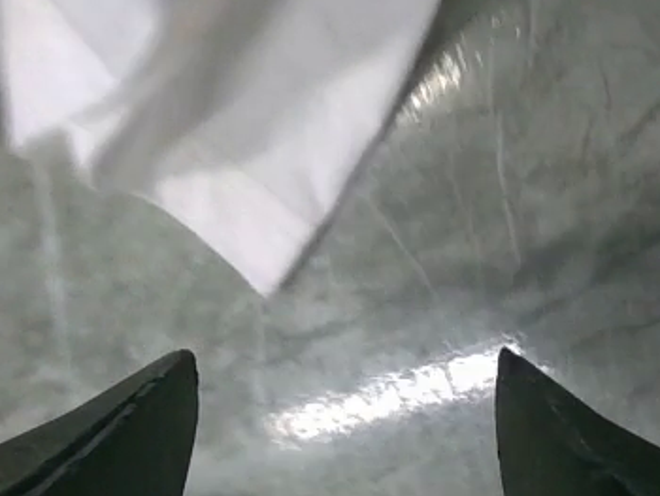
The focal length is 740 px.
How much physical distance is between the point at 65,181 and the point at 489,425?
144 millimetres

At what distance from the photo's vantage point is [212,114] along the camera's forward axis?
7.96 inches

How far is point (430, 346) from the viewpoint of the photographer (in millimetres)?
189

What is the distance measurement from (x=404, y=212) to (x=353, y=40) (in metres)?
0.043

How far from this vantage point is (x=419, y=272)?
0.187 metres

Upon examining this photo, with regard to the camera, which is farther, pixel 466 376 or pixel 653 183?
pixel 466 376

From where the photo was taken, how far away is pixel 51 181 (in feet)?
0.761

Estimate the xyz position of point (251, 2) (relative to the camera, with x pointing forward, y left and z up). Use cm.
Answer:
(18.0, 1.8, 5.8)

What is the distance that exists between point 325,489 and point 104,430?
12.4cm

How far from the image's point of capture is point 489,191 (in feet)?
0.573

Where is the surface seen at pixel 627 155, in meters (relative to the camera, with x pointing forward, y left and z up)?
(0.160, -0.065, 0.020)

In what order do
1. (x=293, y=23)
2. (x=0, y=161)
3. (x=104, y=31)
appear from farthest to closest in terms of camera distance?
(x=0, y=161) > (x=293, y=23) > (x=104, y=31)

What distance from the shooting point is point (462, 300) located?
0.601 feet

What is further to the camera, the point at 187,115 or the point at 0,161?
the point at 0,161

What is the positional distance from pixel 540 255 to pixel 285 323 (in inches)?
2.89

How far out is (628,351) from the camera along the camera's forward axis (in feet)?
0.552

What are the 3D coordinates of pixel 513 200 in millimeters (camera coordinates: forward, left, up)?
(173, -43, 11)

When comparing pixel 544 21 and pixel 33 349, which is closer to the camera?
pixel 544 21

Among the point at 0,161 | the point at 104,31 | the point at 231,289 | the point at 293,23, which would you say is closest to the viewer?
the point at 104,31

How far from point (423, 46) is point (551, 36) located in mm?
29

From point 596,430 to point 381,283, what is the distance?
0.319 ft

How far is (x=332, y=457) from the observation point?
210mm

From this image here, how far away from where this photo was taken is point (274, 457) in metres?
0.219
